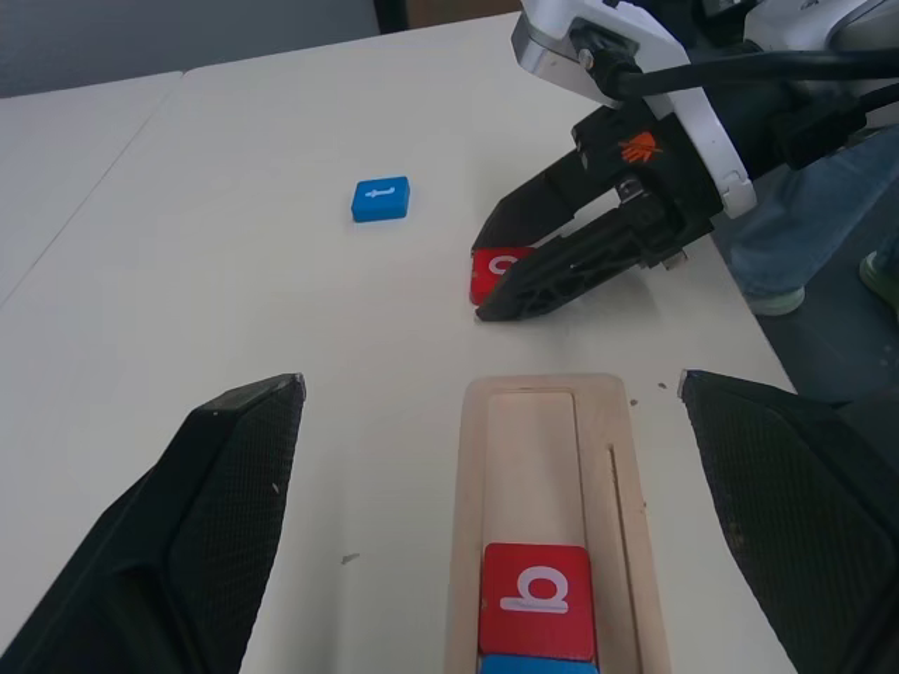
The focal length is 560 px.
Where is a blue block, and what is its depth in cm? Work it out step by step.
Location: (379, 200)
Edge pixels: (353, 202), (408, 196)
Apparent span = sqrt((408 - 353)**2 + (202 - 196)**2) = 55 px
Real span ~ 3.1 cm
Distance = focal length * real span / apparent span = 560 * 3.1 / 55 = 31.6 cm
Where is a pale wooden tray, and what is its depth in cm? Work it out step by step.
Location: (548, 462)
Edge pixels: (454, 524), (646, 524)
Apparent span = 646 - 454 = 192 px
Real span ~ 5.8 cm
Distance = focal length * real span / apparent span = 560 * 5.8 / 192 = 16.9 cm
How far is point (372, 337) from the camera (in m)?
0.241
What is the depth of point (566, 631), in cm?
13.8
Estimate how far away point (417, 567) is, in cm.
16.7
